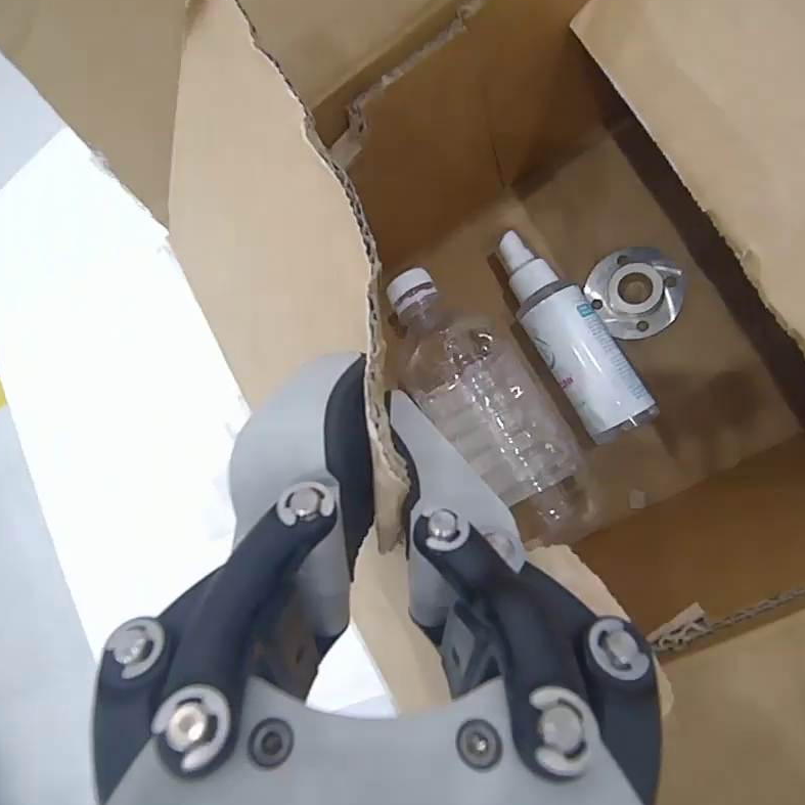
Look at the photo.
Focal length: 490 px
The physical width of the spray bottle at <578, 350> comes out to 3.9 centimeters.
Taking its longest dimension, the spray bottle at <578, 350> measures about 14.4 centimeters.
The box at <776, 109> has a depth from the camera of 16.5 centimeters.
